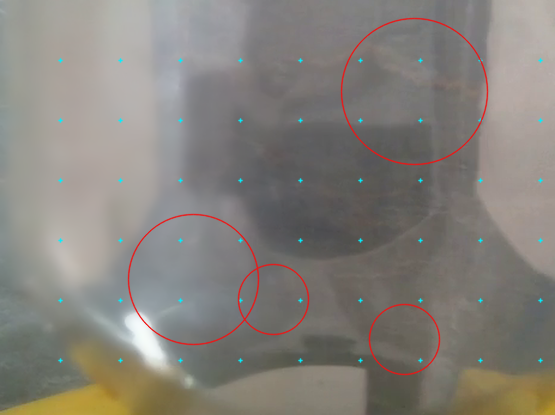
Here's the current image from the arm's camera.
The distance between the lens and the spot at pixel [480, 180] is 87 millimetres.
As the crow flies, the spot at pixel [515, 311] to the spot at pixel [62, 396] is 81 millimetres.
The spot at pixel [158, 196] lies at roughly 92 millimetres from the camera.
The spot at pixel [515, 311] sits 84 millimetres from the camera.
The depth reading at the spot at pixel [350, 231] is 89 millimetres.
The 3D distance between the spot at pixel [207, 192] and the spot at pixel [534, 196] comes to 63 millimetres.
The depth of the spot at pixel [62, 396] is 80 millimetres.
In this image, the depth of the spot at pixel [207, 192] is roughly 91 millimetres.
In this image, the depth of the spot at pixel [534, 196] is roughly 86 millimetres.
